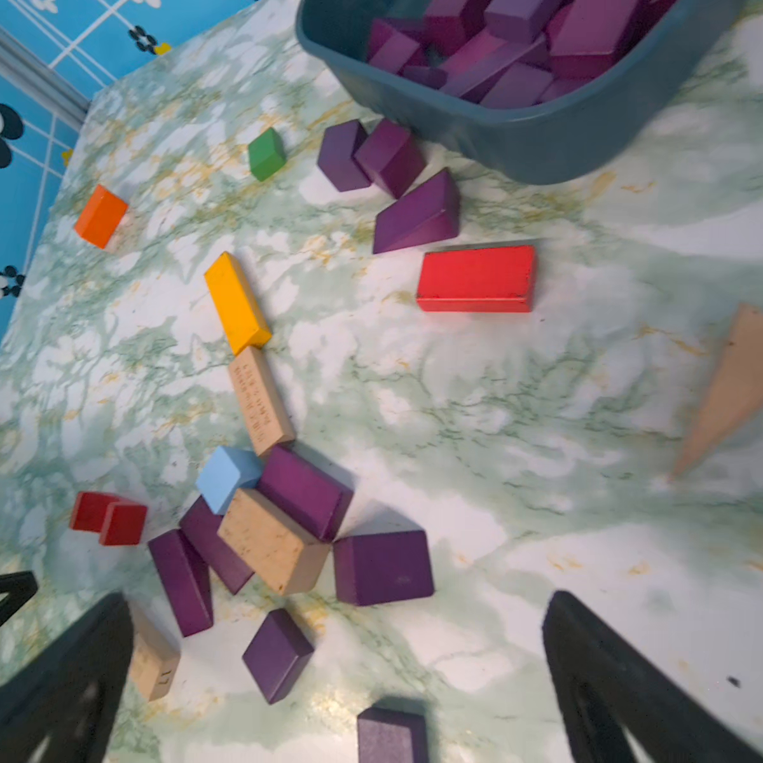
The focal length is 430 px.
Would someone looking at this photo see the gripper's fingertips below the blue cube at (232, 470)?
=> Yes
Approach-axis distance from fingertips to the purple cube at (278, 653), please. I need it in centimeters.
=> 7.9 centimeters
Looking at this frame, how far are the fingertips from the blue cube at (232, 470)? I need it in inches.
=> 7.0 inches
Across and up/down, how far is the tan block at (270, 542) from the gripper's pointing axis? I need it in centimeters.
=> Left: 3.2 centimeters / down: 9.4 centimeters
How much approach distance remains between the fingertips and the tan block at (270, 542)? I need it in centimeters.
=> 10.8 centimeters
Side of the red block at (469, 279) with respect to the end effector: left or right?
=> Right
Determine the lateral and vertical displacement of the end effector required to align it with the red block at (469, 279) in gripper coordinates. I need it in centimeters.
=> Right: 7.5 centimeters / up: 2.8 centimeters
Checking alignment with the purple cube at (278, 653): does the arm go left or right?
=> Left
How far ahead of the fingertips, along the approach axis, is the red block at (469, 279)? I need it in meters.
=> 0.164 meters
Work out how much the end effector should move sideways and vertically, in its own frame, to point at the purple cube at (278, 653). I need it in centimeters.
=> Left: 2.7 centimeters / down: 14.0 centimeters
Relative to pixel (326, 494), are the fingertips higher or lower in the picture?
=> Lower
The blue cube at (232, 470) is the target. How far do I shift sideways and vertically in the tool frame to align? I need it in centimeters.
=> Left: 5.9 centimeters / down: 7.9 centimeters
